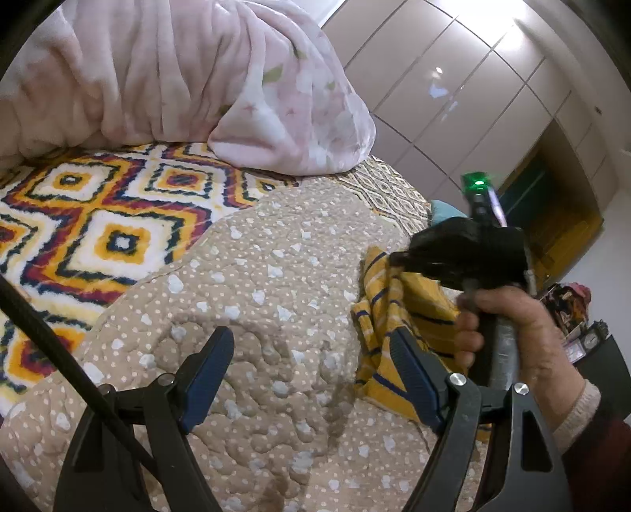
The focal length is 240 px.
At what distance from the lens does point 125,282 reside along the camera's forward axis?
14.1cm

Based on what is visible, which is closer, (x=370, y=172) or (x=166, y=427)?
(x=166, y=427)

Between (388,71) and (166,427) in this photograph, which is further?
(388,71)

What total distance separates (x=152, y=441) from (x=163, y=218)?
20.7 cm

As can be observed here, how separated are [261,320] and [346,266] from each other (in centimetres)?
15.9

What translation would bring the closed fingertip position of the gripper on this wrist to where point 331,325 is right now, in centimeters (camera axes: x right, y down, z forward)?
(2.0, 2.5, 9.9)

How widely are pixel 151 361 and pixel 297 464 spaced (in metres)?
0.115

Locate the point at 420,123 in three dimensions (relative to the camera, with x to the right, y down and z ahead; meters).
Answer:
(0.904, -1.164, 1.616)

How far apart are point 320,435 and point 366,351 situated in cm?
10.4

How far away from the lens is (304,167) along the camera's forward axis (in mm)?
409

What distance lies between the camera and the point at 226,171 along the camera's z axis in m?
0.323

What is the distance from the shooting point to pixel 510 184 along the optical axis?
6.793ft

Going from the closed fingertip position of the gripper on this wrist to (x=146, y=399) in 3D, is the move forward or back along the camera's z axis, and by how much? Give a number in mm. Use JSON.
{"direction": "back", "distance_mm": 74}

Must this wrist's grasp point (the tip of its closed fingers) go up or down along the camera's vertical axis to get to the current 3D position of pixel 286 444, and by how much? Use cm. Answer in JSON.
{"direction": "down", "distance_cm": 8.5}

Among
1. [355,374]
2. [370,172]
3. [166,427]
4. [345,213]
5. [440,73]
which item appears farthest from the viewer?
[440,73]

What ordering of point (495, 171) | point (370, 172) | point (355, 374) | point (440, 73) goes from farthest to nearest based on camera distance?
point (495, 171) → point (440, 73) → point (370, 172) → point (355, 374)

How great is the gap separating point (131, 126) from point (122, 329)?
261mm

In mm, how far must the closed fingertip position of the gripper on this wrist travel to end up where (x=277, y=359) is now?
61

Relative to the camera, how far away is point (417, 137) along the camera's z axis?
169.2cm

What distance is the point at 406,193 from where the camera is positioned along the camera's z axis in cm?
103.2

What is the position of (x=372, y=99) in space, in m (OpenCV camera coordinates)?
(0.506, -1.369, 1.640)

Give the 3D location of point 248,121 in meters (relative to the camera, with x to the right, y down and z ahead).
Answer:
(-0.087, -0.197, 0.284)

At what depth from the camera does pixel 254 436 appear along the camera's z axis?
0.399 feet

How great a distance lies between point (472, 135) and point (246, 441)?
2.292 metres

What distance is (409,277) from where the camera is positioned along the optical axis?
285mm

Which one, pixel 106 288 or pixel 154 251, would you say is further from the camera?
pixel 154 251

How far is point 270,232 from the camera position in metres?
0.270
